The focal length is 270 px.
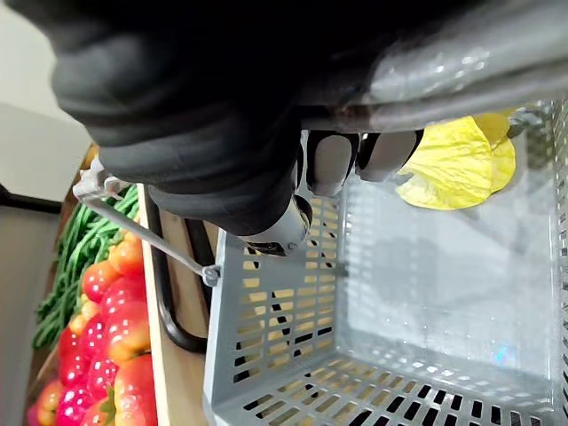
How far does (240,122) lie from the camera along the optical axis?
54 millimetres

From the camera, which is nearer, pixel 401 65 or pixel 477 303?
pixel 401 65

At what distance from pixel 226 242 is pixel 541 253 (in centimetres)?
28.9

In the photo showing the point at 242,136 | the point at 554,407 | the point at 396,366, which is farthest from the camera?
the point at 396,366

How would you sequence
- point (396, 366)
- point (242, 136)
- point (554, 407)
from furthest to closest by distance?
point (396, 366) → point (554, 407) → point (242, 136)

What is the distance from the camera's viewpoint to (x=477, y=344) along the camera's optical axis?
0.867ft

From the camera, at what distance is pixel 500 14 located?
44 millimetres

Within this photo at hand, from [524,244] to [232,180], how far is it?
310mm

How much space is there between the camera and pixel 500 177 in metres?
0.259

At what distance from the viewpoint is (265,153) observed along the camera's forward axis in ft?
0.210

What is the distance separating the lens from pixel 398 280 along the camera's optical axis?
31.7 cm

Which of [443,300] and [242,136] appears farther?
[443,300]

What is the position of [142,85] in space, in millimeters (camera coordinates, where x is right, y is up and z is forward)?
(-22, 22, 44)

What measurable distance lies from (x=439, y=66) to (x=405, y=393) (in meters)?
0.287

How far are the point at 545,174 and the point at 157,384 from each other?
420mm

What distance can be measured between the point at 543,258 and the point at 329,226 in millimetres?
209

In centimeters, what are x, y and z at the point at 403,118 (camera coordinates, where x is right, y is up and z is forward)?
(3.1, 2.5, 6.6)

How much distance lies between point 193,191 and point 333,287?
1.040 ft

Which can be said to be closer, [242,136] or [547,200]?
[242,136]

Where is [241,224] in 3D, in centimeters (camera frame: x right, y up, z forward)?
(-1.1, -0.1, 8.5)

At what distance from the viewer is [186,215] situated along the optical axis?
0.079m

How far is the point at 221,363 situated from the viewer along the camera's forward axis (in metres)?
0.232

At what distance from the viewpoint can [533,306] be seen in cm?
24.4
